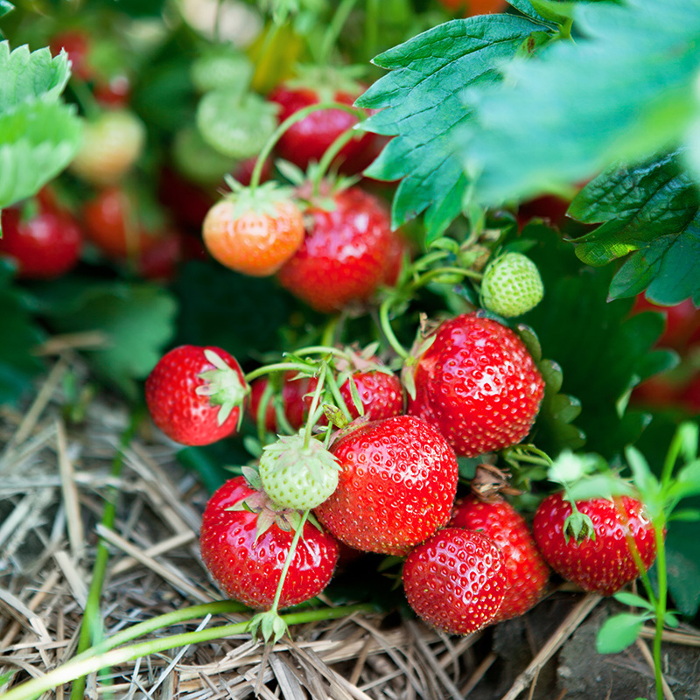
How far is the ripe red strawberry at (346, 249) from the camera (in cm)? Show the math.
Edge pixels: (277, 277), (390, 218)
Physical size ≈ 3.5 cm
Size in the image = sqrt((390 - 277)^2 + (277 - 218)^2) = 127 px
Focal length ≈ 2190 px
Depth = focal length * physical size / size in the image = 2190 * 3.5 / 127 = 60.4 cm
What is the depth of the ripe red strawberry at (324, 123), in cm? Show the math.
Edge pixels: (277, 143), (382, 143)
Physical size ≈ 3.0 cm
Size in the image = 382 - 277 = 105 px
Depth = focal length * physical size / size in the image = 2190 * 3.0 / 105 = 62.6 cm
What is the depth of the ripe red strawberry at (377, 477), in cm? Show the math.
Edge pixels: (314, 508), (452, 508)
Physical size ≈ 3.4 cm
Size in the image = 452 - 314 = 138 px
Depth = focal length * physical size / size in the image = 2190 * 3.4 / 138 = 54.0 cm
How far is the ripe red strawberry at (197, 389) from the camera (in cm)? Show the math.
Edge pixels: (145, 391), (248, 391)
Physical size ≈ 2.7 cm
Size in the image = 248 - 145 = 103 px
Depth = focal length * physical size / size in the image = 2190 * 2.7 / 103 = 57.4 cm
